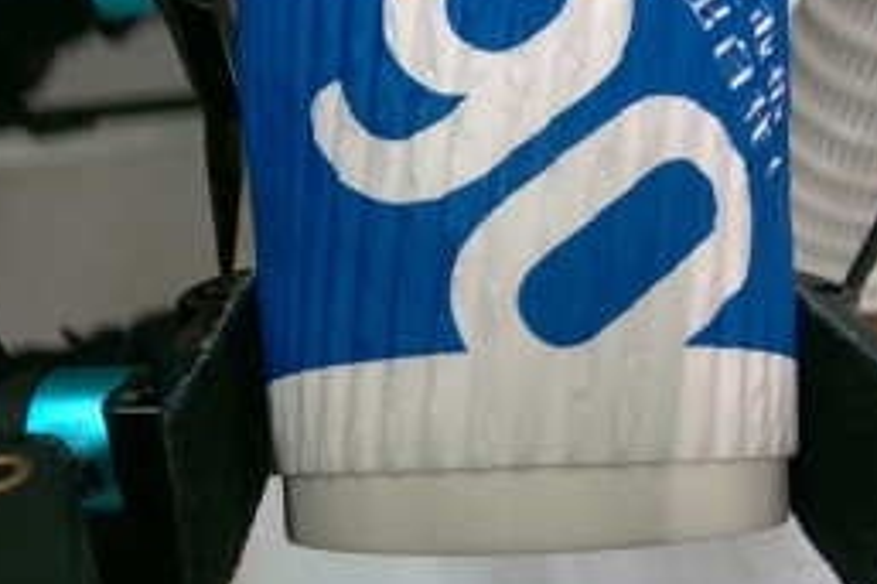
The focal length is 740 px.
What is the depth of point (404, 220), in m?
0.077
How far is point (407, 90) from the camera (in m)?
0.076
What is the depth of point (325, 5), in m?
0.076
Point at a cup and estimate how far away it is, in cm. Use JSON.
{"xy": [516, 104], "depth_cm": 7.5}
